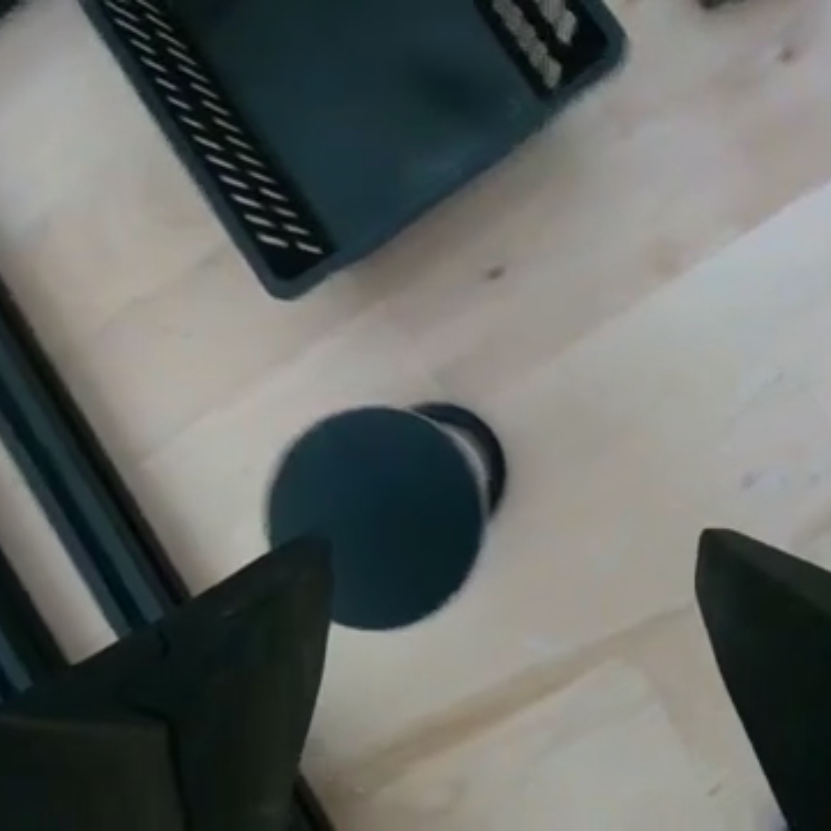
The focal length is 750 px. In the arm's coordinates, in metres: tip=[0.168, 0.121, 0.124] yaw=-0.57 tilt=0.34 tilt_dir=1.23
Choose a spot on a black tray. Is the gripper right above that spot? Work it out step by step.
Black tray: pixel (368, 105)
Spot straight below the gripper: (509, 475)
Gap right in the image ≈ -0.046 m
Gap up in the image ≈ 0.121 m
Image right, in the arm's axes = (cos(yaw), sin(yaw)) = (cos(-0.57), sin(-0.57)) = (0.842, -0.540)
Image up, in the arm's axes = (-sin(yaw), cos(yaw)) = (0.540, 0.842)
Move = gap right * image right + gap up * image up = -0.046 * (0.842, -0.540) + 0.121 * (0.540, 0.842) = (0.027, 0.127) m
Target = tip + move = (0.168, 0.121) + (0.027, 0.127) = (0.195, 0.248) m
Length of the move = sqrt(0.027^2 + 0.127^2) = 0.130 m
Lined up (within 0.02 m)? 0.130 >= 0.02, so no
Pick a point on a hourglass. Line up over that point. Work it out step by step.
Hourglass: pixel (382, 513)
Spot straight below the gripper: (509, 475)
Gap right in the image ≈ -0.026 m
Gap up in the image ≈ 0.001 m
Image right, in the arm's axes = (cos(yaw), sin(yaw)) = (cos(-0.57), sin(-0.57)) = (0.842, -0.540)
Image up, in the arm's axes = (-sin(yaw), cos(yaw)) = (0.540, 0.842)
Move = gap right * image right + gap up * image up = -0.026 * (0.842, -0.540) + 0.001 * (0.540, 0.842) = (-0.021, 0.015) m
Target = tip + move = (0.168, 0.121) + (-0.021, 0.015) = (0.147, 0.136) m
Length of the move = sqrt((-0.021)^2 + 0.015^2) = 0.026 m
Lined up before moving (within 0.02 m)? 0.026 >= 0.02, so no
